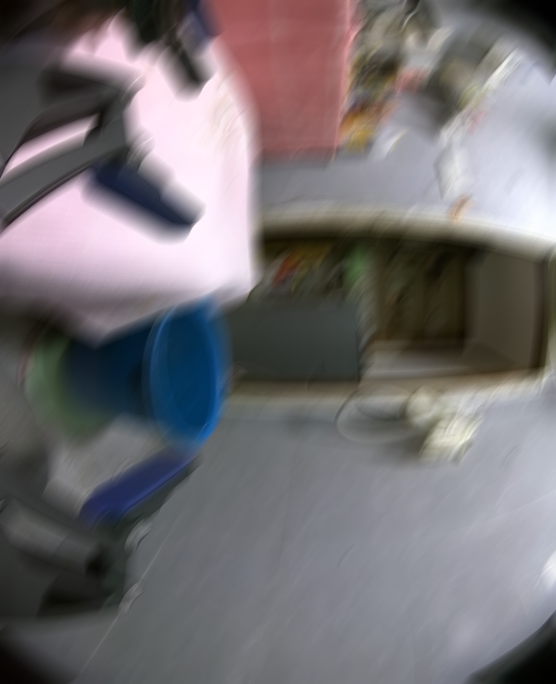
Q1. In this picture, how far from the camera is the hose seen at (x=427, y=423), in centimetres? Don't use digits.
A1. eighty centimetres

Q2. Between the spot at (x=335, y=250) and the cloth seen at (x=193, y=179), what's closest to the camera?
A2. the cloth seen at (x=193, y=179)

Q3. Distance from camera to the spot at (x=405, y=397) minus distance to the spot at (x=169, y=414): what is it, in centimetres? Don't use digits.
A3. forty-five centimetres

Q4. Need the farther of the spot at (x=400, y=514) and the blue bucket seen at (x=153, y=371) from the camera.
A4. the spot at (x=400, y=514)

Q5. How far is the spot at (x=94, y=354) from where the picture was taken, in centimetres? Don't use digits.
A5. thirty-eight centimetres

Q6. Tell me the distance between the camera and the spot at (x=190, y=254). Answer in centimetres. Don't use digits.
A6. twenty-six centimetres

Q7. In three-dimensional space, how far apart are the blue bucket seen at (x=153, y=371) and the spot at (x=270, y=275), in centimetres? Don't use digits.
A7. one hundred fifty-nine centimetres

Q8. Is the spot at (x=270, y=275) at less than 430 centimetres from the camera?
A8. yes

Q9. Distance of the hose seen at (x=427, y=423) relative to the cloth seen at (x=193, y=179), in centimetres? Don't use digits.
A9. ninety-eight centimetres

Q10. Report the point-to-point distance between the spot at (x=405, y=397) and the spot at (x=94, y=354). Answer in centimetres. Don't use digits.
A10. one hundred five centimetres

